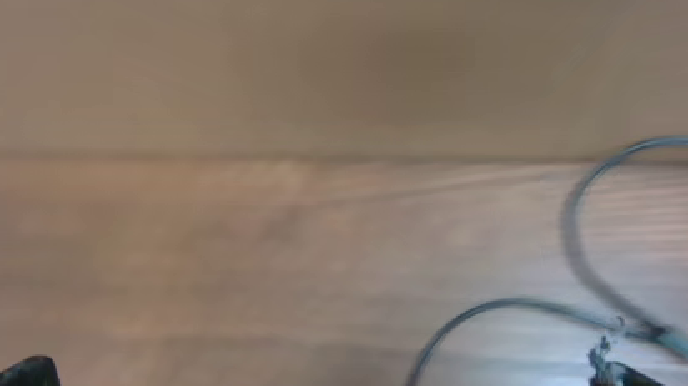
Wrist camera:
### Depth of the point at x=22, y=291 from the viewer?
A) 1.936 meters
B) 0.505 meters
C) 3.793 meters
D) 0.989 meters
B

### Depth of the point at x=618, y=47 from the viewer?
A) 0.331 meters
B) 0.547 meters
A

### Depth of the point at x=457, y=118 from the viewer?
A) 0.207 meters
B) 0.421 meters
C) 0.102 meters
B

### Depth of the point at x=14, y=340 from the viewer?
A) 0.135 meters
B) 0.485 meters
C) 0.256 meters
B

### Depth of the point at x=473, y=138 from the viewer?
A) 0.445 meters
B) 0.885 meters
A

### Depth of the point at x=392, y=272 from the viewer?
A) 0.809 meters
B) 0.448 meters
B

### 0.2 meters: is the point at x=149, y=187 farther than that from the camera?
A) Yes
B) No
A

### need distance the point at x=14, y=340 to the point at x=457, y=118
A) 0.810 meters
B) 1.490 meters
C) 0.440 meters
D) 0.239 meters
C

